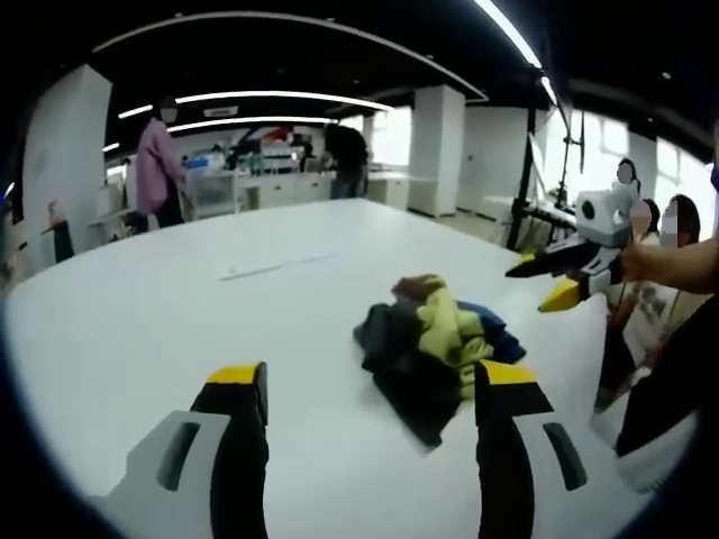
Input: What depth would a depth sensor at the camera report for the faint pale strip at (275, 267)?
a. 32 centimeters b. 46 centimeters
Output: b.
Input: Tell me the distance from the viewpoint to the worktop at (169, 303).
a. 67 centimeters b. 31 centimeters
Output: b.
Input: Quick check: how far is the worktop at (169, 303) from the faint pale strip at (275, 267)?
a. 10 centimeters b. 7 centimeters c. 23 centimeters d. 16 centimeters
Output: c.
